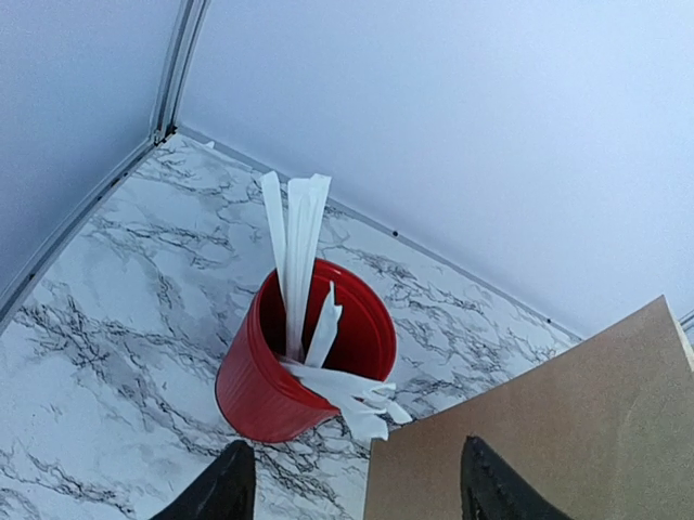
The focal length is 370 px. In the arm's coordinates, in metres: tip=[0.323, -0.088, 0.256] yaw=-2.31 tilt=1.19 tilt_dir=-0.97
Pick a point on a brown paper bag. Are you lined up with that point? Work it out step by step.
Brown paper bag: at (593, 427)
Spot straight below the gripper: (219, 494)
Gap right in the image ≈ 0.158 m
Gap up in the image ≈ 0.015 m
Image right, in the arm's axes = (cos(yaw), sin(yaw)) = (cos(-2.31), sin(-2.31)) = (-0.674, -0.739)
Image up, in the arm's axes = (-sin(yaw), cos(yaw)) = (0.739, -0.674)
Move = gap right × image right + gap up × image up = 0.158 × (-0.674, -0.739) + 0.015 × (0.739, -0.674) = (-0.095, -0.127) m
Goal = tip + move = (0.323, -0.088) + (-0.095, -0.127) = (0.228, -0.215) m
Length of the move = √((-0.095)² + (-0.127)²) = 0.159 m
Lined up (within 0.02 m)? 0.159 ≥ 0.02, so no
